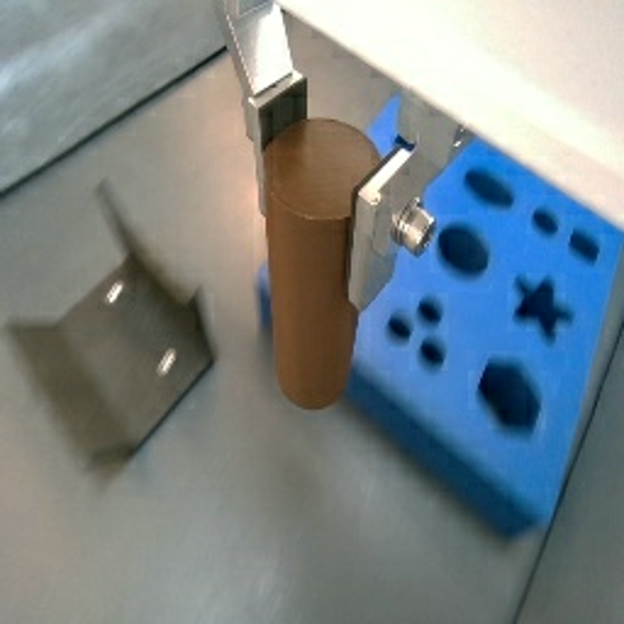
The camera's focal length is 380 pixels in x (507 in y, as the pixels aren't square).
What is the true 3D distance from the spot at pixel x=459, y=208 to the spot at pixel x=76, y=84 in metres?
0.418 metres.
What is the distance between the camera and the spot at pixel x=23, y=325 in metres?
0.296 metres.
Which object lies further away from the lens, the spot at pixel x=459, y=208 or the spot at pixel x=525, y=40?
The spot at pixel x=459, y=208.
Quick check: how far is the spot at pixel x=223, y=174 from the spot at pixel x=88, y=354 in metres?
0.194 metres.
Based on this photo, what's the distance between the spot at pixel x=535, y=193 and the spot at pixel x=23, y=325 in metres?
0.441 metres.
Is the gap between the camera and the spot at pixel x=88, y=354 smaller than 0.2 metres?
No.
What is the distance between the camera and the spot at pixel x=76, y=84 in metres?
0.420 metres.
